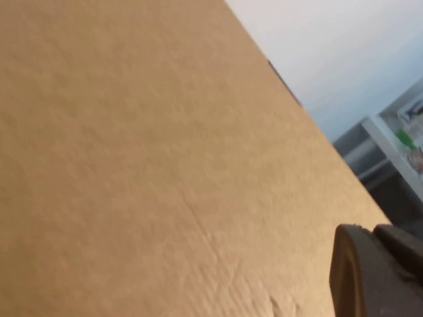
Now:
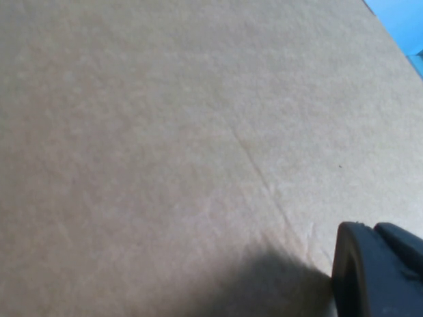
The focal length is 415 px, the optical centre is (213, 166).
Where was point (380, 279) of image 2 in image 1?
on the gripper
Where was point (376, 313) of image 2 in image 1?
on the gripper
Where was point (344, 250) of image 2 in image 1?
on the gripper
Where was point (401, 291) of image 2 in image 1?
on the gripper
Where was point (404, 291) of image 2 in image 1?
on the gripper
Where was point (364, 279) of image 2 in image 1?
on the gripper
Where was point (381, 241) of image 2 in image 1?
on the gripper
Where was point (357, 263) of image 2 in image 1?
on the gripper
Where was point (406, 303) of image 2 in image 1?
on the gripper
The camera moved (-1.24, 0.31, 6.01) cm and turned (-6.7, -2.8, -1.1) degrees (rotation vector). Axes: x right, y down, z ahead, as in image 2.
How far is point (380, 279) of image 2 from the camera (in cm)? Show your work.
Same point in image 1: it moves with the camera, so can't triangulate
Estimated depth: about 8.7 cm
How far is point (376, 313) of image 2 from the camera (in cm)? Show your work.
Same point in image 1: it moves with the camera, so can't triangulate
Estimated depth: about 7.5 cm
